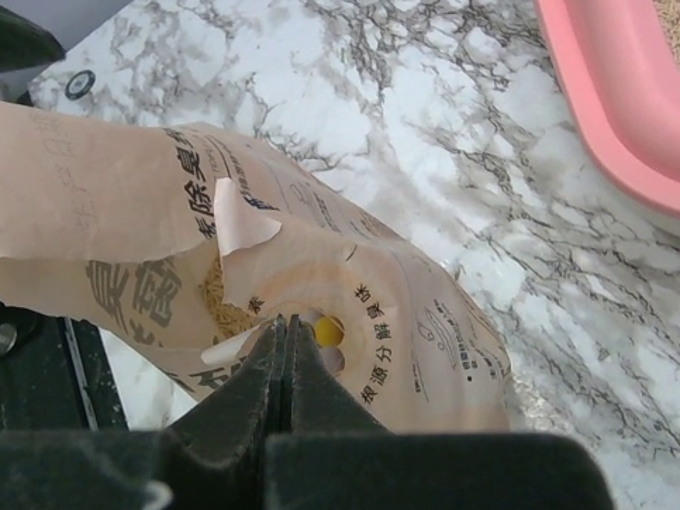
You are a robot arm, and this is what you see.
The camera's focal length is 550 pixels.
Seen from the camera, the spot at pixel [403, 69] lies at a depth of 437 millimetres.
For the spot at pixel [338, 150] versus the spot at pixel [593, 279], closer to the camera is the spot at pixel [593, 279].
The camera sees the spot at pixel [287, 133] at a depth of 450 millimetres.
